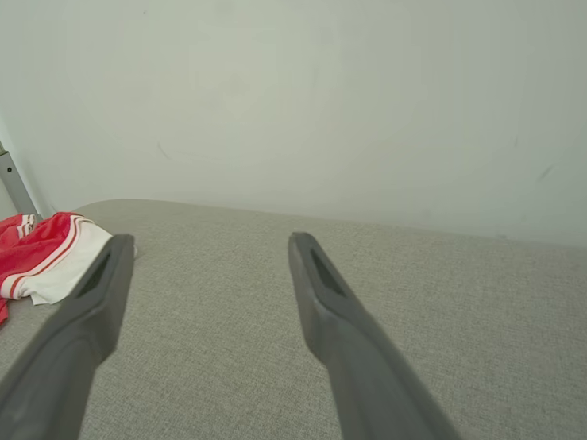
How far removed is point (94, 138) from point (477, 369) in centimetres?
74.3

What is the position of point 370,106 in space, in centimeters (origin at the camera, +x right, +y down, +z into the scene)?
(9.4, -14.2, 50.2)

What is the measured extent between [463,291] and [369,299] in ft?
0.212

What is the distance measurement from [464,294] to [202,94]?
0.456 meters

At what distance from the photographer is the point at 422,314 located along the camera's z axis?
27.8cm

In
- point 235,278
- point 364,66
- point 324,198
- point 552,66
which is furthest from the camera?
point 324,198

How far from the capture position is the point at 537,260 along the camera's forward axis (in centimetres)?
33.4

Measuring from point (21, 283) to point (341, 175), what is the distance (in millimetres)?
416

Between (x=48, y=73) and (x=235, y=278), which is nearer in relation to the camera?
(x=235, y=278)

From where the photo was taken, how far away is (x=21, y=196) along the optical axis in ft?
2.881

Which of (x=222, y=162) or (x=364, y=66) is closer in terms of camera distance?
(x=364, y=66)

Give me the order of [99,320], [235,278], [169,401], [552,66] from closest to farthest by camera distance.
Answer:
[99,320] → [169,401] → [235,278] → [552,66]

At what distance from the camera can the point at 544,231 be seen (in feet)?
1.651

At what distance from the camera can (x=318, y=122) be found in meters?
0.537

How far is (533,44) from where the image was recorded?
415 millimetres

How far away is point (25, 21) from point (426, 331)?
2.743ft

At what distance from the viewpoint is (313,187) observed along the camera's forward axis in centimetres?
59.0

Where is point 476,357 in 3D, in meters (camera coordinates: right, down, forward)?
(0.103, 0.078, 0.246)

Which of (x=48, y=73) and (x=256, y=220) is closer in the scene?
(x=256, y=220)

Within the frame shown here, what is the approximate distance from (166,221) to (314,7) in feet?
1.031

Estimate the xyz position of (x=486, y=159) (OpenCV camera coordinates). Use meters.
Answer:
(0.217, -0.070, 0.484)

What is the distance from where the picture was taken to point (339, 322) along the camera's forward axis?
8.3cm

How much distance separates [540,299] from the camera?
289 millimetres
